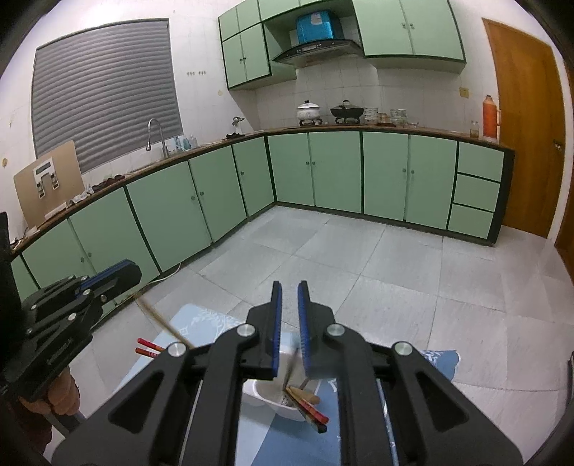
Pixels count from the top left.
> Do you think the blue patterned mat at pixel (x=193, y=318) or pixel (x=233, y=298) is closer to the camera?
the blue patterned mat at pixel (x=193, y=318)
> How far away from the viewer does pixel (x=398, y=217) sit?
63.9 in
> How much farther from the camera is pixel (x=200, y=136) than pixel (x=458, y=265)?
33.6 in
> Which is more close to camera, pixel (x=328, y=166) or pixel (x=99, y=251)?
pixel (x=99, y=251)
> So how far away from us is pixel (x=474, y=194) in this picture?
44.6 in
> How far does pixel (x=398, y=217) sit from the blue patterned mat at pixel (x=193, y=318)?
64.9 in
